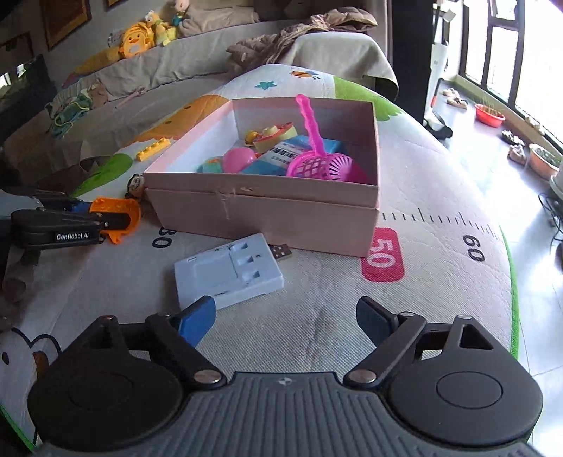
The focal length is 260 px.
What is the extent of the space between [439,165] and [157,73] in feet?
5.558

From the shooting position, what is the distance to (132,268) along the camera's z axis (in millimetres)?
220

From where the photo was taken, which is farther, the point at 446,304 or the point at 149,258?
the point at 149,258

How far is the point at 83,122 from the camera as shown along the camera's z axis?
3.644ft

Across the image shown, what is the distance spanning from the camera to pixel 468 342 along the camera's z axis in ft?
0.229

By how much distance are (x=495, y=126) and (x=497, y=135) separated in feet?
0.804

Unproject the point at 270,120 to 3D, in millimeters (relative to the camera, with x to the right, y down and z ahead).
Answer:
(-19, -158, 334)

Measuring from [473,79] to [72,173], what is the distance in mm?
4372

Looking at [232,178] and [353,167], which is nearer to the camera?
[232,178]

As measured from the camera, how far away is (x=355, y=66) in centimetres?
65.5

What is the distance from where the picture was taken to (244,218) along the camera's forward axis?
0.206 meters

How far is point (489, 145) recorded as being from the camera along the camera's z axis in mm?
1475

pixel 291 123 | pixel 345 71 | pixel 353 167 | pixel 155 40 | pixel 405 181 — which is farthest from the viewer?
pixel 155 40

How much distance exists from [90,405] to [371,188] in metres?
0.171

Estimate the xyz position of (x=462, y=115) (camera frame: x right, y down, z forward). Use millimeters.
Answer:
(1705, -1169, 1894)

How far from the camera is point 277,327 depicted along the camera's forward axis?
0.567 feet

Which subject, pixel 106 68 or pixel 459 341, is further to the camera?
pixel 106 68

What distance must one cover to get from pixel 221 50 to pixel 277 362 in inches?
60.72

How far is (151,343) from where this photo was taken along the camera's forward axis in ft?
0.255

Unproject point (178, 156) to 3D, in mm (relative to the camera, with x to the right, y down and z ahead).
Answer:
(-111, -85, 251)

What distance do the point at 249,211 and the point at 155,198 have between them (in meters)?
0.096

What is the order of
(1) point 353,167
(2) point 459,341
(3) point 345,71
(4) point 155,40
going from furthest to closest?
(4) point 155,40 → (3) point 345,71 → (1) point 353,167 → (2) point 459,341

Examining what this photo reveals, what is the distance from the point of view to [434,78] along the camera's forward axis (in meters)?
1.244
